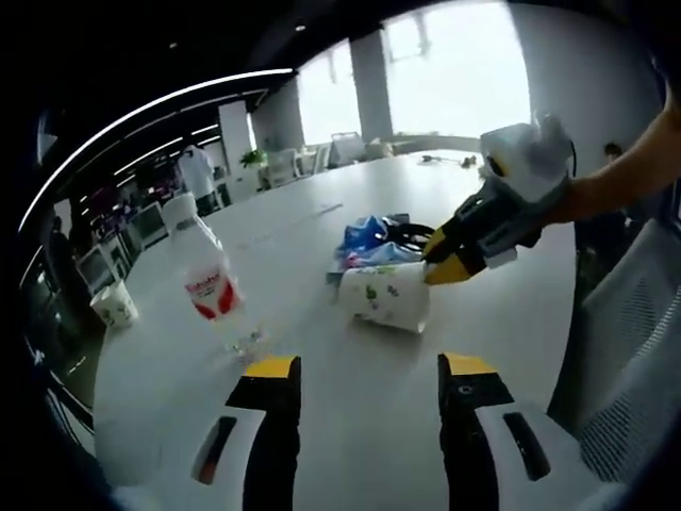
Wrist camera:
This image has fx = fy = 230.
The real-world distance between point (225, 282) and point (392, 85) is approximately 304.8 centimeters.
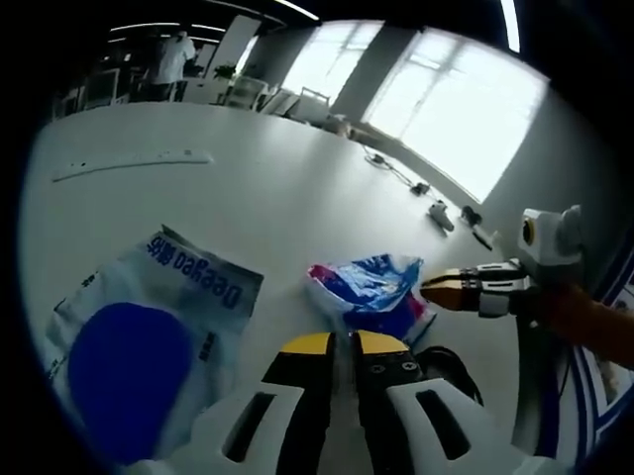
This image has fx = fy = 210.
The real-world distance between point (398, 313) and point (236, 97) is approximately 314.9 centimeters.
